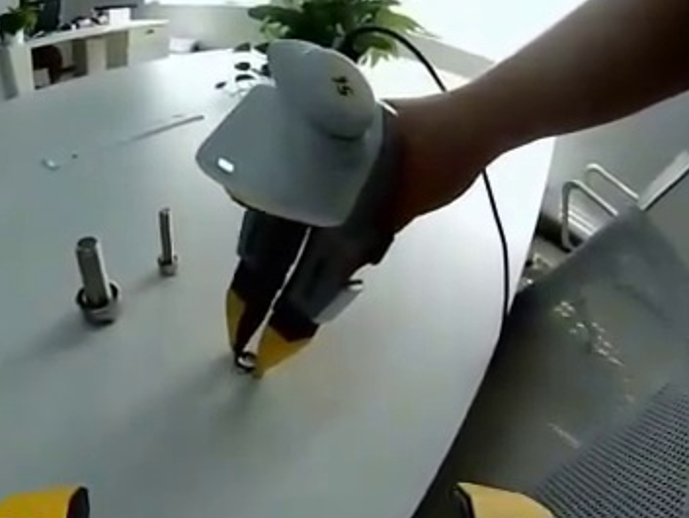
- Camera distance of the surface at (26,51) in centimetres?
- 190 centimetres.
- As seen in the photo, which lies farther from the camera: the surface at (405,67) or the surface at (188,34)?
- The surface at (188,34).
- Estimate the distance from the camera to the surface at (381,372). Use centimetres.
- 30 centimetres.
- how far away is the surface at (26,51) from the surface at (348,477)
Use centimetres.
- 307 centimetres.
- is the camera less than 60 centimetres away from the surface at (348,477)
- Yes.
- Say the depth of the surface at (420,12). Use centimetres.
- 234 centimetres.
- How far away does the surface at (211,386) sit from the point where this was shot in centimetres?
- 25 centimetres.
